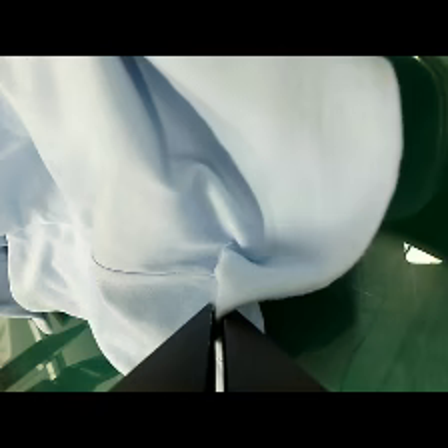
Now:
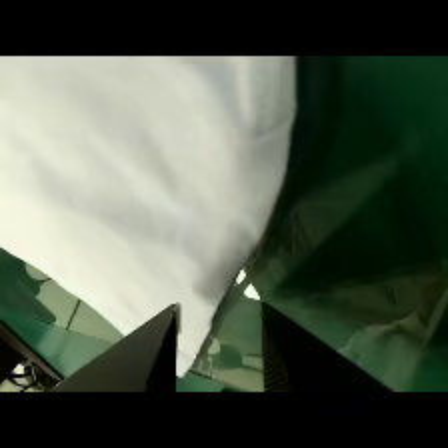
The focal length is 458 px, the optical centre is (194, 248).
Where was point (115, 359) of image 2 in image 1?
on the gripper
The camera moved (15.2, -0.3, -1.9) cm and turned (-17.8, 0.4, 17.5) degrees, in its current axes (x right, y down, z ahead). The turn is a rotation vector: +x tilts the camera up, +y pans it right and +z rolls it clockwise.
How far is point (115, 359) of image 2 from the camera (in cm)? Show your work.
Same point in image 1: it moves with the camera, so can't triangulate
Depth ≈ 11.9 cm
